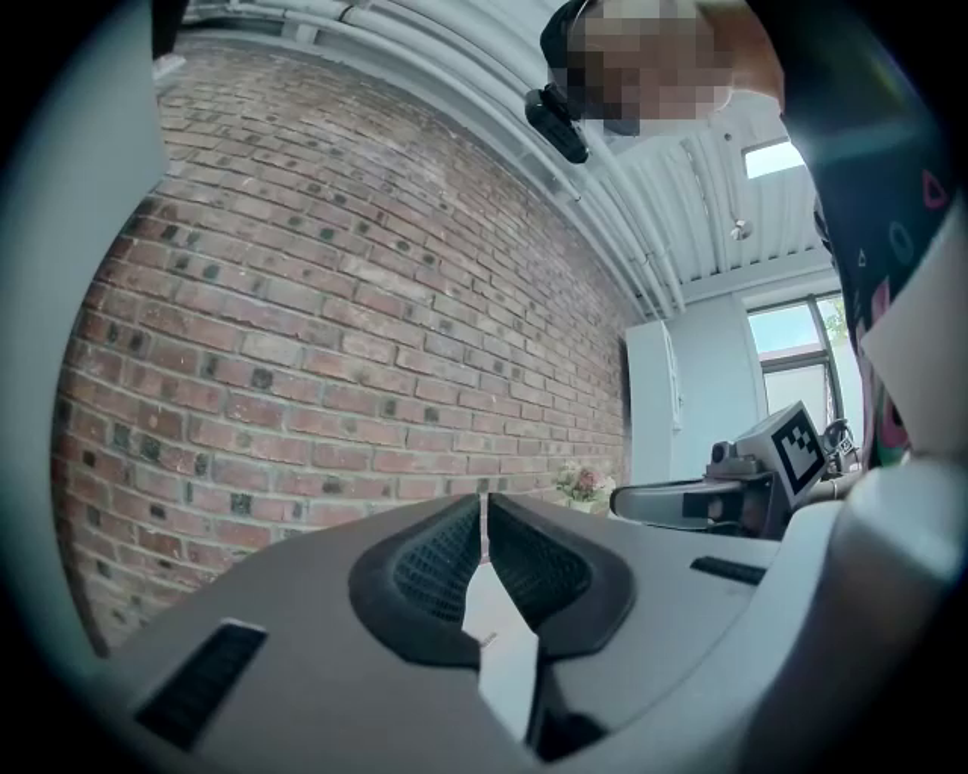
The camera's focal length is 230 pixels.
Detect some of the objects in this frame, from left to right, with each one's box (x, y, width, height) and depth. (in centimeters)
flower bouquet: [557, 461, 59, 51], 61.4 cm
white cabinet: [626, 320, 56, 164], 130.6 cm

